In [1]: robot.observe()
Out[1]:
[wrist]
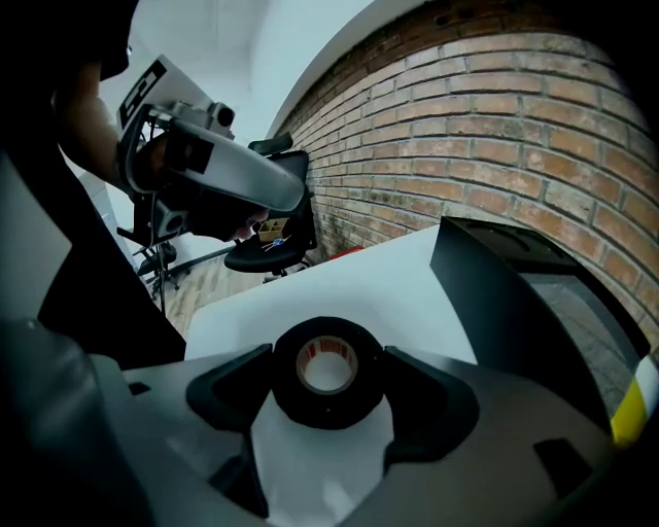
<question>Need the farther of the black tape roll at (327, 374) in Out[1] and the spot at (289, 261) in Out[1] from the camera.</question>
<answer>The spot at (289, 261) in Out[1]</answer>
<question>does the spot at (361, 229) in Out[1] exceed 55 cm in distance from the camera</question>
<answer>Yes</answer>
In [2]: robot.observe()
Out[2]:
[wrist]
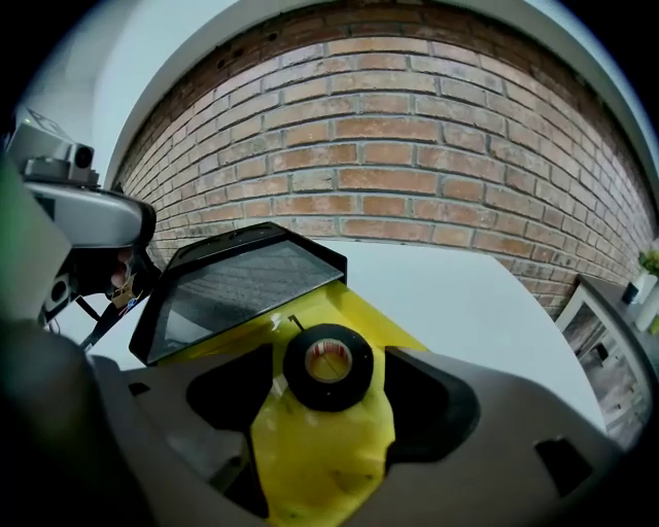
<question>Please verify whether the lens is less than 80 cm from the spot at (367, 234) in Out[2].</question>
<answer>Yes</answer>
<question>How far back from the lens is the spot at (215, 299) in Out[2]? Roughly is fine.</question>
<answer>~13 cm</answer>
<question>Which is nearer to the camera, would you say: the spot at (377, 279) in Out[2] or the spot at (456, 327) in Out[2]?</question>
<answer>The spot at (456, 327) in Out[2]</answer>
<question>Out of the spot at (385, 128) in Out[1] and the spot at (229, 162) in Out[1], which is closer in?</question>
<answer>The spot at (229, 162) in Out[1]</answer>
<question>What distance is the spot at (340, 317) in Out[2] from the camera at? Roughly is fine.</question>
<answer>~18 cm</answer>
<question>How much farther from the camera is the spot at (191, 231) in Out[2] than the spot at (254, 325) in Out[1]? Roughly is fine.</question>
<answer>40 cm</answer>
